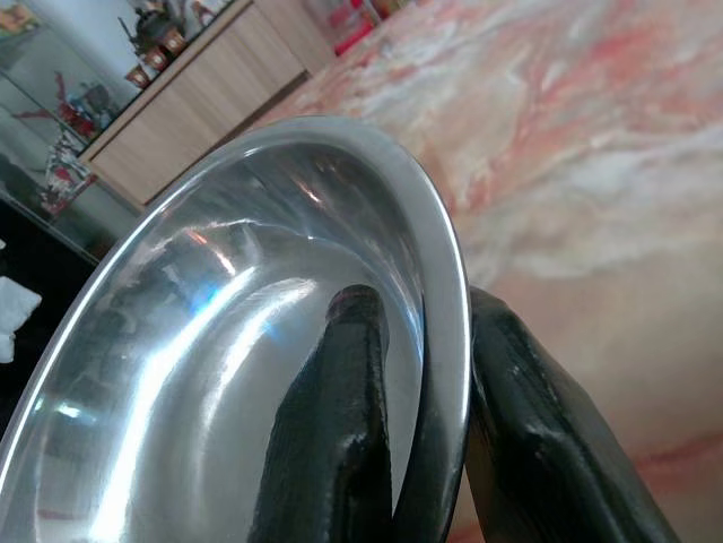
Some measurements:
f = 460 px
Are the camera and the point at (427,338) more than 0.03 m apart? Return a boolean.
True
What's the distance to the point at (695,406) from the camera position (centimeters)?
11.6
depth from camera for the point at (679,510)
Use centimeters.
10.5
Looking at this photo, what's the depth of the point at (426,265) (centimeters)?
8.0
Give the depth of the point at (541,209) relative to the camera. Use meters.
0.198
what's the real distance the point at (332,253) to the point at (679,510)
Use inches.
4.5
